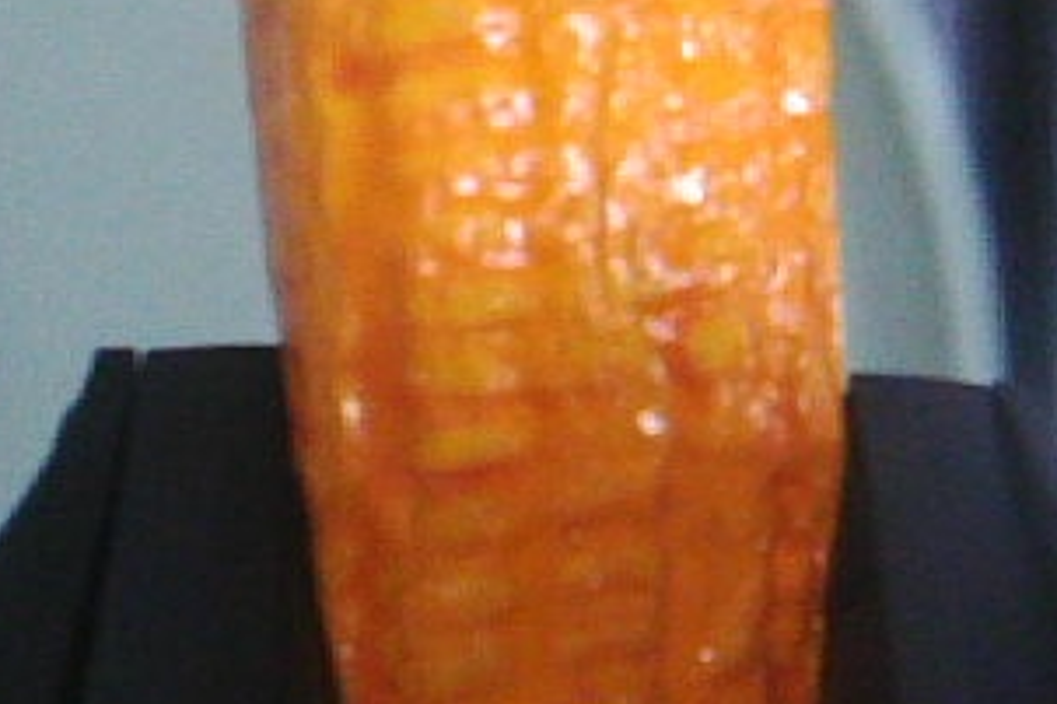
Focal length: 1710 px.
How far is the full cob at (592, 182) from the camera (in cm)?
9.9
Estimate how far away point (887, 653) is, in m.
0.091
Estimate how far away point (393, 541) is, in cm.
9.1
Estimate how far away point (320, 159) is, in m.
0.091
